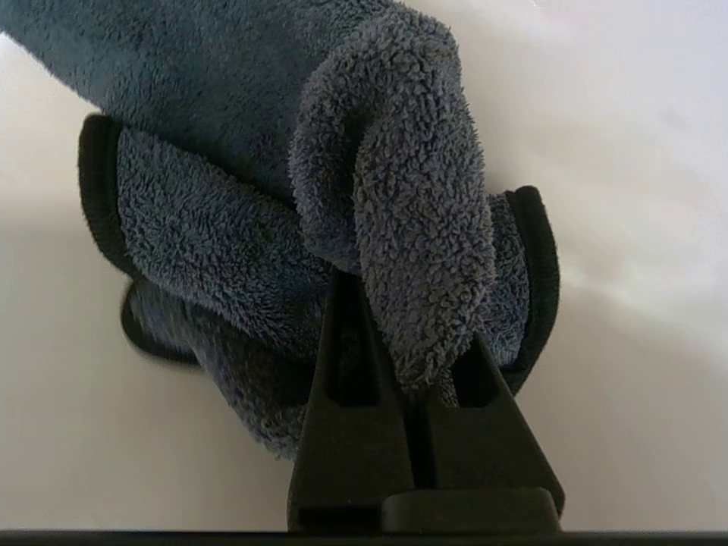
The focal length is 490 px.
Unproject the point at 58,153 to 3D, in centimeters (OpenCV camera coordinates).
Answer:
(-10.5, -4.1, 16.6)

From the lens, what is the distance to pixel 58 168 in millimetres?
166

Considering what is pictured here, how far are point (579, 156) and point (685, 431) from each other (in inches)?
4.02

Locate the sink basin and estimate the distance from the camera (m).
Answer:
[657,227], 0.178 m

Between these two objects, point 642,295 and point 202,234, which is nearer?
point 202,234

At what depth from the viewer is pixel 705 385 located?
0.176 m

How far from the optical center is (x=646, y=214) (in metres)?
0.178

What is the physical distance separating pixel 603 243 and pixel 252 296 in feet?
0.425

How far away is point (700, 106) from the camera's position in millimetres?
161

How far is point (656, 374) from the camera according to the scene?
0.579ft

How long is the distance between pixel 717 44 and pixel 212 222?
0.158 m

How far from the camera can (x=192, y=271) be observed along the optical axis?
4.86 inches

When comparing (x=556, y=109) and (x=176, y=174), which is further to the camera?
(x=556, y=109)

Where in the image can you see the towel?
[255, 196]

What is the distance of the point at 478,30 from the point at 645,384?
0.437 ft

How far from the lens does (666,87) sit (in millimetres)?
160

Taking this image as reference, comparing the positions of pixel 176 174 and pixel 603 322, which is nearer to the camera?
pixel 176 174

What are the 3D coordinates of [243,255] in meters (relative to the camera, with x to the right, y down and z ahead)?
(-0.030, -0.004, 0.123)

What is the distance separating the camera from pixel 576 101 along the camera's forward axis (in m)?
0.165
